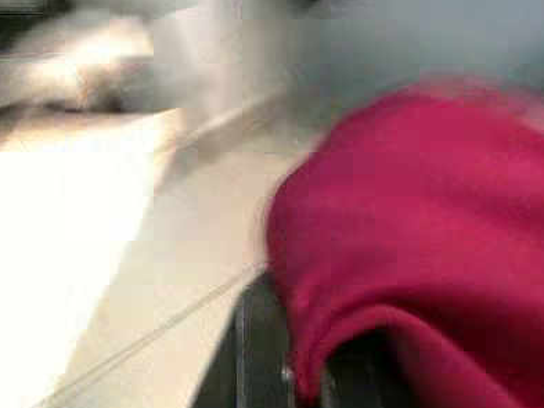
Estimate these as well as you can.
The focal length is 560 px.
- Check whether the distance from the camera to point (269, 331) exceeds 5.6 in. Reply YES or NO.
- NO
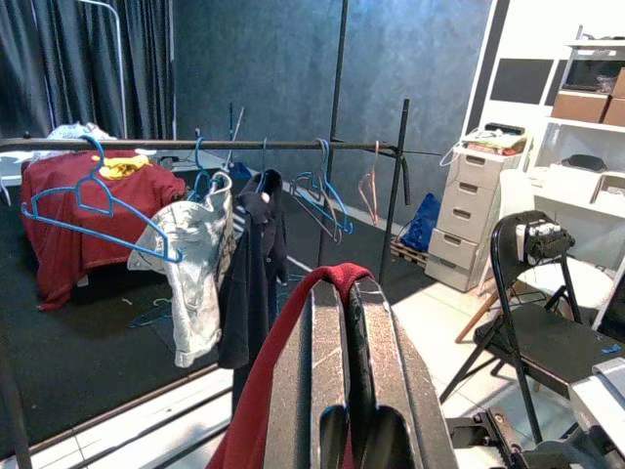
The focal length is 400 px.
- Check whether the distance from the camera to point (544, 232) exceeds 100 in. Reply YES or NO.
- NO
